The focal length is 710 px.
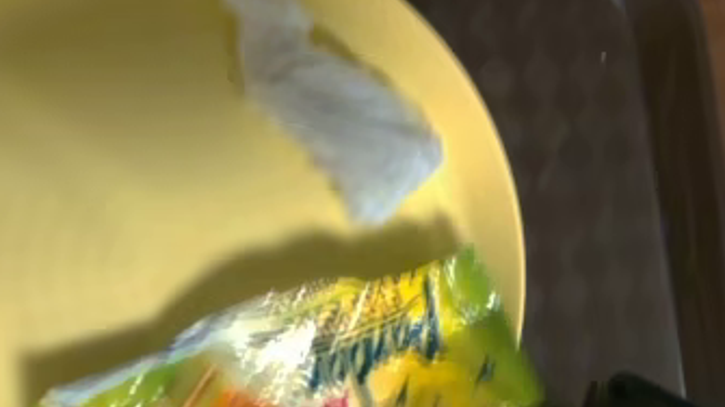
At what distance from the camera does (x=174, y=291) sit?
19.1 centimetres

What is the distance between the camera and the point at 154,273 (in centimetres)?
18.9

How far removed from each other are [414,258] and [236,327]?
59 mm

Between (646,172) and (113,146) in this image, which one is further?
(646,172)

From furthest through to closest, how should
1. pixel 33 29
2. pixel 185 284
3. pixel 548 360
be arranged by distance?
pixel 548 360 → pixel 185 284 → pixel 33 29

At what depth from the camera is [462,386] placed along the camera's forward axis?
196 mm

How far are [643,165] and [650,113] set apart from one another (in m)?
0.02

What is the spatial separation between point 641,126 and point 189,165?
0.16 m

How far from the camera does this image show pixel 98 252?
0.18 meters

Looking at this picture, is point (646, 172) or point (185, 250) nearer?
point (185, 250)

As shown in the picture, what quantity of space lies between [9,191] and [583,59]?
0.19 metres

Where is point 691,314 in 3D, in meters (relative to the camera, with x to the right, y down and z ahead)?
(0.111, 0.038, 0.265)

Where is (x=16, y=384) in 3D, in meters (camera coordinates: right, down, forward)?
(-0.090, 0.047, 0.173)

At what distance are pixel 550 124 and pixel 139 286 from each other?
0.472ft

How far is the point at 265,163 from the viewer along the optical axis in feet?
0.66

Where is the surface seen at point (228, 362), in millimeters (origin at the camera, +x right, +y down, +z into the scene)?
(-37, 43, 188)

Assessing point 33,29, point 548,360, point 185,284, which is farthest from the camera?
point 548,360

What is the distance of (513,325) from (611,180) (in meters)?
0.07

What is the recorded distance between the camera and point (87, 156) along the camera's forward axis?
0.18 metres

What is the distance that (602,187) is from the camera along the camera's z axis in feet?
0.83

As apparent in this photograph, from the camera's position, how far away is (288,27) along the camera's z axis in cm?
19.3

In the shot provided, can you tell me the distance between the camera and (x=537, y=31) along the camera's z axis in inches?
9.63
